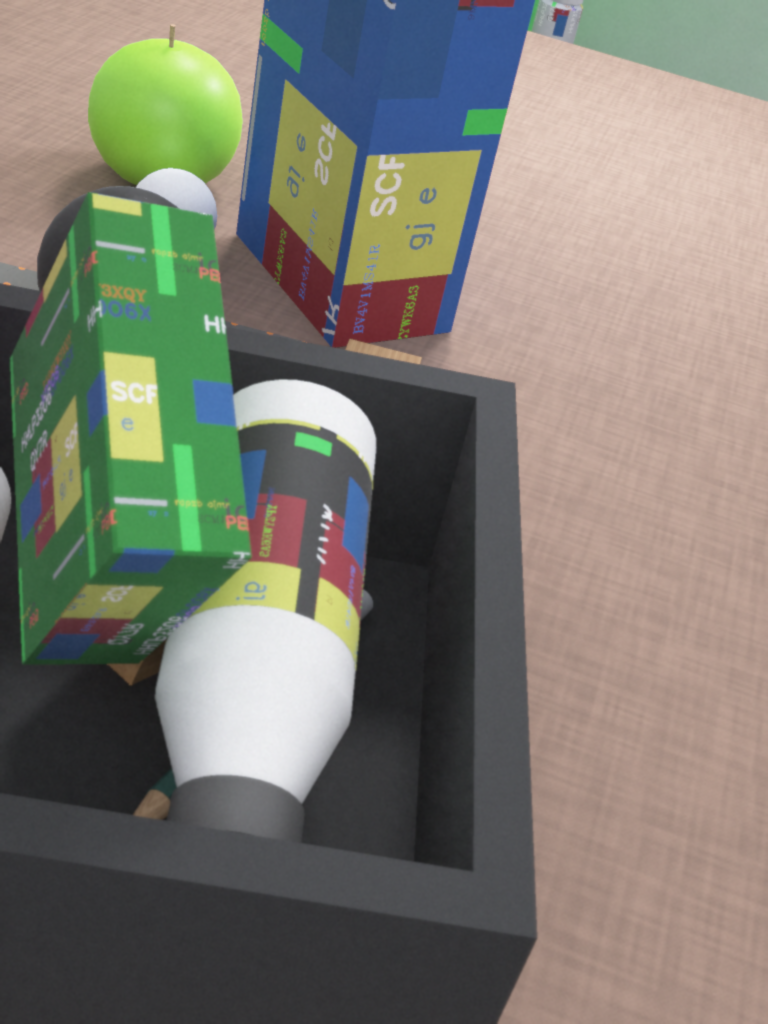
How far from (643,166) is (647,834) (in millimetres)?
519

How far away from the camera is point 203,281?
0.908 ft

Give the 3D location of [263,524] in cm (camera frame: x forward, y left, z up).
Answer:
(30.2, 2.9, -0.3)

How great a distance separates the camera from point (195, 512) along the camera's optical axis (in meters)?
0.253

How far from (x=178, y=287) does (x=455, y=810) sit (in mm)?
133

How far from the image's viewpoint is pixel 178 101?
57.4 centimetres

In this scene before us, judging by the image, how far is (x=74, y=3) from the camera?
806 millimetres

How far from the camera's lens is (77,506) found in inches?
10.46

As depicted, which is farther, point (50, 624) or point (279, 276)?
point (279, 276)

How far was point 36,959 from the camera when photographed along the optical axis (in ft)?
0.835

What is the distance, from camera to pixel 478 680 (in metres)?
0.290

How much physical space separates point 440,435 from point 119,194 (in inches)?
6.52

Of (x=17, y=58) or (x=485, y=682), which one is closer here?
(x=485, y=682)

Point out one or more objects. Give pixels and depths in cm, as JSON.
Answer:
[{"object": "box", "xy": [125, 437], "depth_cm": 25.2}]

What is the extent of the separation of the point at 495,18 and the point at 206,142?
0.173 m

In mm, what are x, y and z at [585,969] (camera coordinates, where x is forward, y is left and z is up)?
(323, -53, -120)

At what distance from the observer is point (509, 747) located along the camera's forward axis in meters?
0.275
